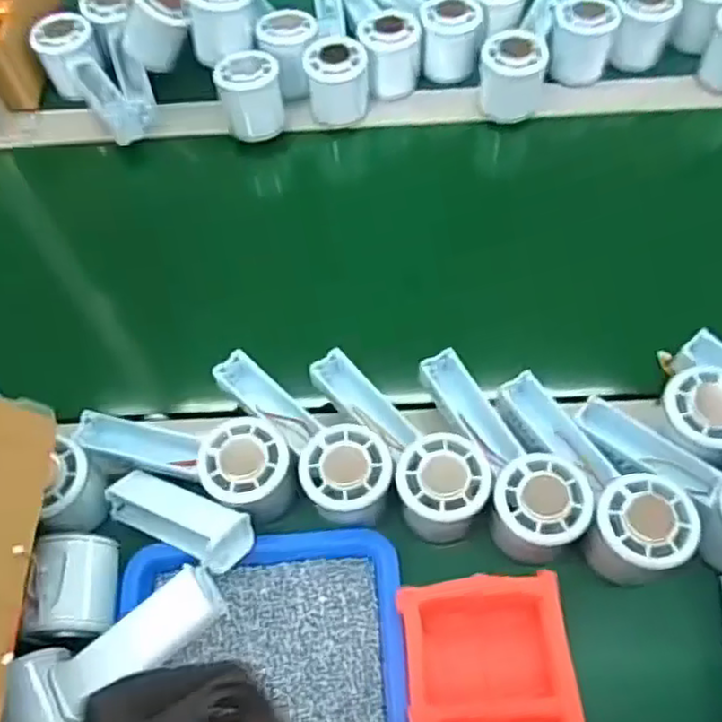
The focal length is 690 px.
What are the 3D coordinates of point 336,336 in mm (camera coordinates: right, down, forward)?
(-33, -31, 940)

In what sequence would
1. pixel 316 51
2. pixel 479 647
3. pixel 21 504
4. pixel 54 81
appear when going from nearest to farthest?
1. pixel 21 504
2. pixel 479 647
3. pixel 316 51
4. pixel 54 81

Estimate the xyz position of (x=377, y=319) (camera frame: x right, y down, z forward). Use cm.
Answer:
(2.2, -5.4, 93.3)

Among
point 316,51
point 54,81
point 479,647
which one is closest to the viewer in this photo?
point 479,647

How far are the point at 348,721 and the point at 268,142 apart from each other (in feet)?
1.73

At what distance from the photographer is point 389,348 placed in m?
0.95

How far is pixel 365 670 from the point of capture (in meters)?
0.41

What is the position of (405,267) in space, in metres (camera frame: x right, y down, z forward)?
(0.059, -0.121, 0.916)

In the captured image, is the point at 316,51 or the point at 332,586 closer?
the point at 332,586

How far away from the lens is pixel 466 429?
464 mm

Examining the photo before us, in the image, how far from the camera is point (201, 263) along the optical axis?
0.89m

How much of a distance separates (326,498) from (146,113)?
0.45 meters

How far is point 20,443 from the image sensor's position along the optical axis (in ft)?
1.19

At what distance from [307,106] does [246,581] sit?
0.46m

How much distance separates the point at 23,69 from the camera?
690 millimetres

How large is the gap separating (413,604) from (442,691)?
0.06 metres

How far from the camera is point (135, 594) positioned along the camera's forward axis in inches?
16.85

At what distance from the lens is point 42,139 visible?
717mm

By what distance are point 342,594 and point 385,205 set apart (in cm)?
57.3

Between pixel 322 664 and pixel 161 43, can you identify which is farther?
pixel 161 43

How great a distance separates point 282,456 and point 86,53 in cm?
49.1

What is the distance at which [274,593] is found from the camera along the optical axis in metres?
0.44

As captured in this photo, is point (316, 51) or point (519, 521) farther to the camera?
point (316, 51)
